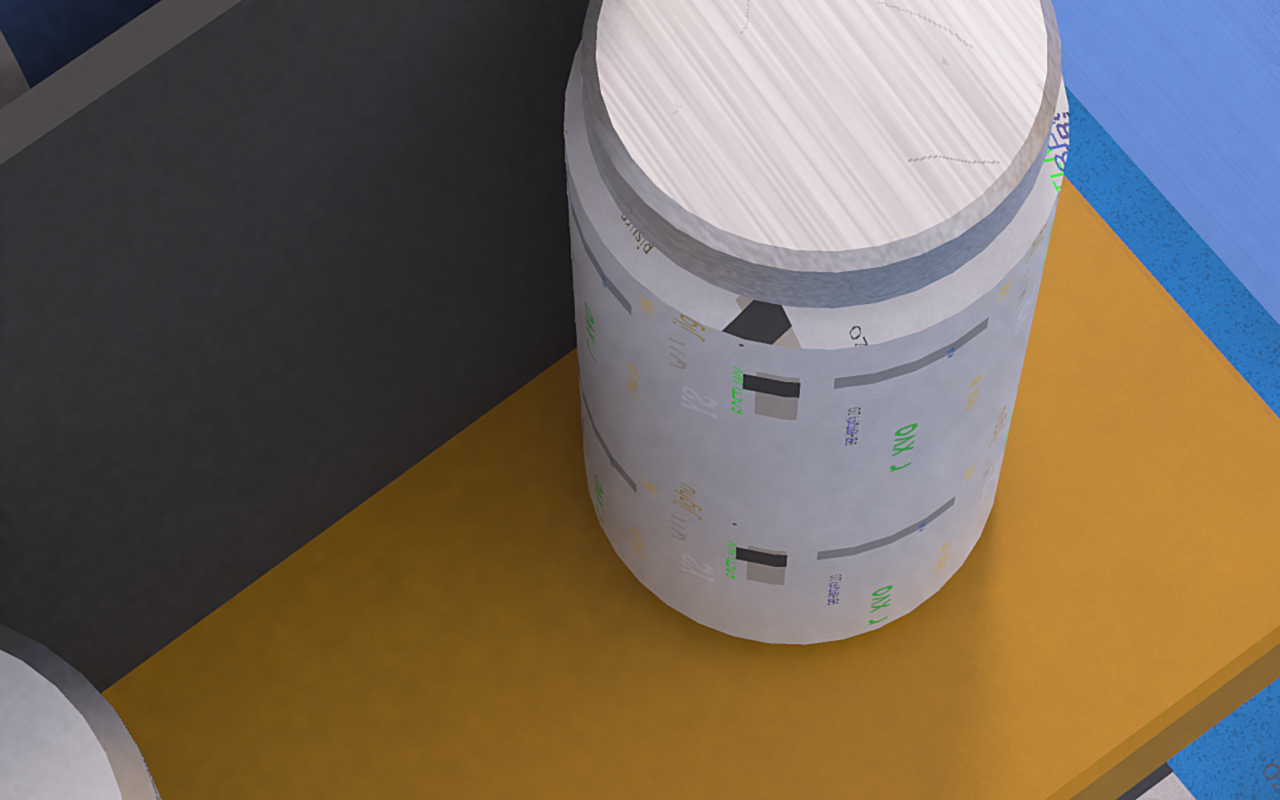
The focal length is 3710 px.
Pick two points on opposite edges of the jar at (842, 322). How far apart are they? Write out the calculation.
True size ≈ 6.5 cm
Edges: (576, 322), (1031, 322)
Size in the image = 1031 - 576 = 455 px
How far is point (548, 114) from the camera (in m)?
0.538
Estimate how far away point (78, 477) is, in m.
0.526
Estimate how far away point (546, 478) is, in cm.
60.9
